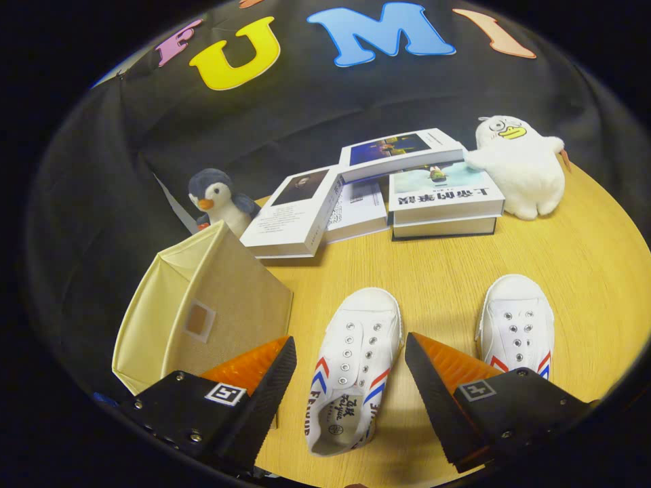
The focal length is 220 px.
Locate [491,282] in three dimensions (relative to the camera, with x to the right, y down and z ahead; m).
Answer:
(0.207, 0.055, 0.219)

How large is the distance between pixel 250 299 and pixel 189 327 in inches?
4.17

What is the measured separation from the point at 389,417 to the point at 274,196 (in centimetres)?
53.1

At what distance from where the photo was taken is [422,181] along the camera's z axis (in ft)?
1.058

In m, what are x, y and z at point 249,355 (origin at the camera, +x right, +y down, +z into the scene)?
(-0.046, 0.072, 0.108)

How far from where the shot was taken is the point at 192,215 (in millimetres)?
950

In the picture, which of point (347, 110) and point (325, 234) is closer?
point (325, 234)

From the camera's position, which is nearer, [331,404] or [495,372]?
[495,372]

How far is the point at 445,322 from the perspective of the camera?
21.6 centimetres

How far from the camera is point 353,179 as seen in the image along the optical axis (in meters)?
0.399

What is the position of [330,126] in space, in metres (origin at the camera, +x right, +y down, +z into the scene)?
(0.005, -0.420, 0.603)

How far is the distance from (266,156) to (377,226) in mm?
558

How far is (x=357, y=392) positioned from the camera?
15.8 centimetres

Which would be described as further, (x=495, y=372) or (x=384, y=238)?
(x=384, y=238)

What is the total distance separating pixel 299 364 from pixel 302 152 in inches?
27.10

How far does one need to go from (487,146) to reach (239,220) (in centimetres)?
51.9

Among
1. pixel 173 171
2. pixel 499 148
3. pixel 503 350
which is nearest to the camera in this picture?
pixel 503 350

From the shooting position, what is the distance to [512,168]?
0.732ft

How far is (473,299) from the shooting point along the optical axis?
218 mm

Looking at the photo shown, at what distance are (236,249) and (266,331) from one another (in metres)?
0.130

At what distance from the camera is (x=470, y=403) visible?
0.147 feet

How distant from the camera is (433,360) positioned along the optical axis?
0.297ft

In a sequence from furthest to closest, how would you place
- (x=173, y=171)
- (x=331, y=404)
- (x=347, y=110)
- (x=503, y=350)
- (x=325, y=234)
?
1. (x=173, y=171)
2. (x=347, y=110)
3. (x=325, y=234)
4. (x=331, y=404)
5. (x=503, y=350)
